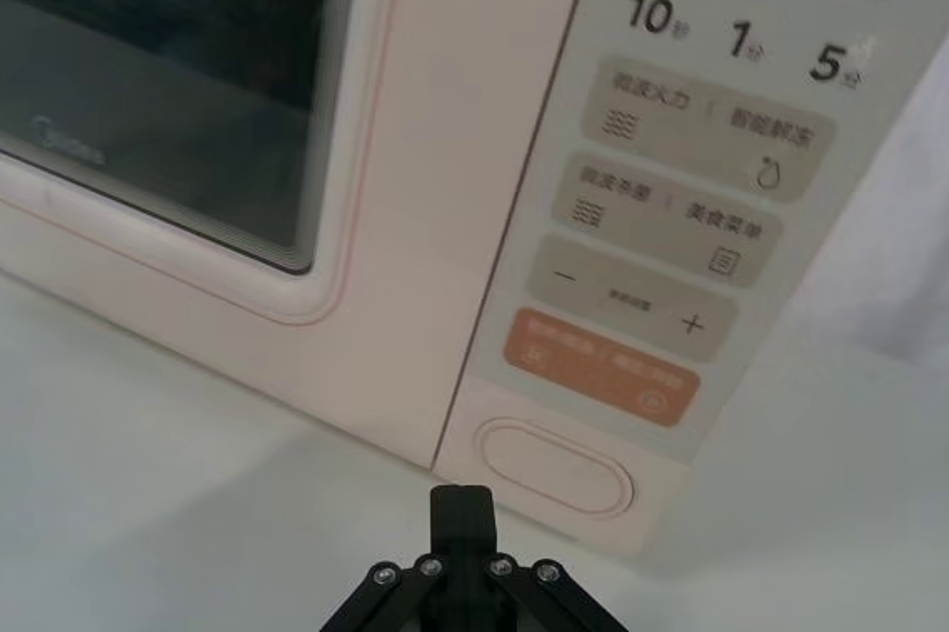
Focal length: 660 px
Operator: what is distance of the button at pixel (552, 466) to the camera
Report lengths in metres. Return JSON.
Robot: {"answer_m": 0.229}
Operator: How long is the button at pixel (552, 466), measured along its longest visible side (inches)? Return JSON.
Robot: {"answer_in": 2.2}
